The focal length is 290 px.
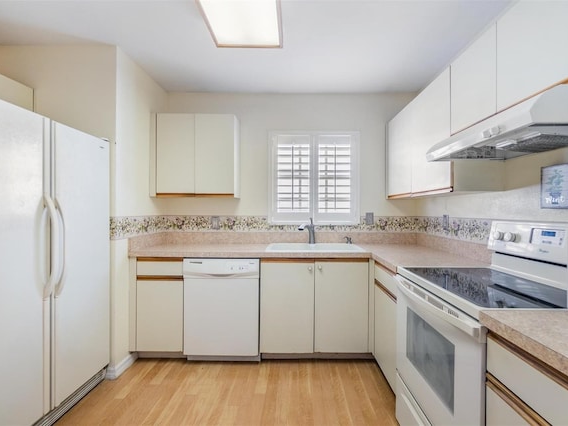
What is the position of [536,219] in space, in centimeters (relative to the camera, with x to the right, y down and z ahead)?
(130, 3, 144)

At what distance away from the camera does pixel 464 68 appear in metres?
1.50

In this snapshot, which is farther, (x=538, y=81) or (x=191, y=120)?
(x=191, y=120)

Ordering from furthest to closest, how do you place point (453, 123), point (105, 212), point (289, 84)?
point (289, 84)
point (105, 212)
point (453, 123)

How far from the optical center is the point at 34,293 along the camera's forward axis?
1548mm

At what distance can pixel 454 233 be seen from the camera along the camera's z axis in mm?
2187

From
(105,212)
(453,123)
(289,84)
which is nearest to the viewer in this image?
(453,123)

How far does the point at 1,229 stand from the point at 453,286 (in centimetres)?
204

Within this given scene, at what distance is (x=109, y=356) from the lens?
2.15m

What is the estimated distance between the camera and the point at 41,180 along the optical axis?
159cm

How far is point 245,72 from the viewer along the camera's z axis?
2455 millimetres

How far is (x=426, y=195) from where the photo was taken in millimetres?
2014

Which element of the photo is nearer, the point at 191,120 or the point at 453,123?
the point at 453,123

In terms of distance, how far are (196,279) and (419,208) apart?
215cm

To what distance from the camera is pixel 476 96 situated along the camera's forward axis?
1.39m

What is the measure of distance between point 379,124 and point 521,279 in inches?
77.7

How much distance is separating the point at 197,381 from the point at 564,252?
225 centimetres

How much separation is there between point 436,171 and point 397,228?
112cm

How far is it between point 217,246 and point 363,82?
1.98m

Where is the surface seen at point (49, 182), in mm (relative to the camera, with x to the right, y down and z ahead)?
(-1257, -164, 1628)

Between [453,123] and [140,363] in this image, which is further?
[140,363]

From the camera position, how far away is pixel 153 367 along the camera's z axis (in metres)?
2.29

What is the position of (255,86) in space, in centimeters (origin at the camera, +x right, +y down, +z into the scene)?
(-26, -118, 272)
